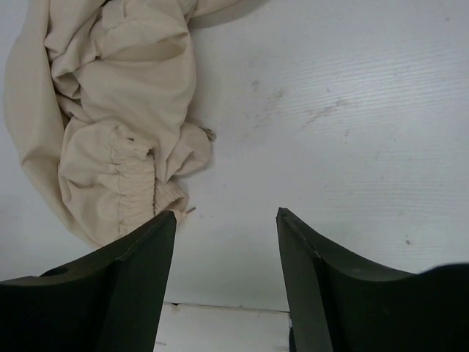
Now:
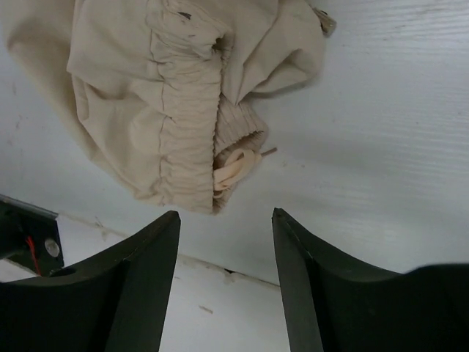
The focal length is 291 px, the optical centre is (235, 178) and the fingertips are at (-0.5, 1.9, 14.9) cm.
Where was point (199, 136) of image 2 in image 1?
[144, 204]
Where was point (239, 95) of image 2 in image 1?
[166, 177]
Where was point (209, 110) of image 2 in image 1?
[149, 188]
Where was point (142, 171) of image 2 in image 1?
[106, 233]
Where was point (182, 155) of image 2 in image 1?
[133, 218]
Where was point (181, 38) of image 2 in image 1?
[129, 150]
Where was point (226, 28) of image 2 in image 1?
[154, 143]
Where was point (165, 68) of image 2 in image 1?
[120, 166]
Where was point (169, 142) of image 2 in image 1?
[124, 211]
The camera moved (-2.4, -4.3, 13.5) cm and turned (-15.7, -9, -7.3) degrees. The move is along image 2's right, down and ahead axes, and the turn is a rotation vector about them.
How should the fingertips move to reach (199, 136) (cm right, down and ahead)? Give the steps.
Same point in image 1: (144, 204)
Lens distortion: small, but the shift is too small to rely on once the turn is undone
Estimated depth ~ 21.5 cm
Right of the camera = (x - centre x) * depth / focal length = (199 - 235) * 21.5 / 291 = -2.7 cm
Down from the camera = (y - centre y) * depth / focal length = (136 - 178) * 21.5 / 291 = -3.1 cm
From the fingertips = (right, down, depth) - fingertips = (-2.7, -3.1, 21.5) - (-0.5, 1.9, 14.9) = (-2.2, -5.0, 6.6) cm
If I closed now, would that point be between the fingertips? no
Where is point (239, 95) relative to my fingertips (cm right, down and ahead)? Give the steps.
Same point in image 1: (166, 177)
Lens distortion: small, but the shift is too small to rely on once the turn is undone
Estimated depth ~ 20.3 cm
Right of the camera = (x - centre x) * depth / focal length = (239 - 235) * 20.3 / 291 = 0.3 cm
Down from the camera = (y - centre y) * depth / focal length = (95 - 178) * 20.3 / 291 = -5.8 cm
From the fingertips = (right, down, depth) - fingertips = (0.3, -5.8, 20.3) - (-0.5, 1.9, 14.9) = (0.8, -7.7, 5.4) cm
If I closed now, would that point be between the fingertips? no
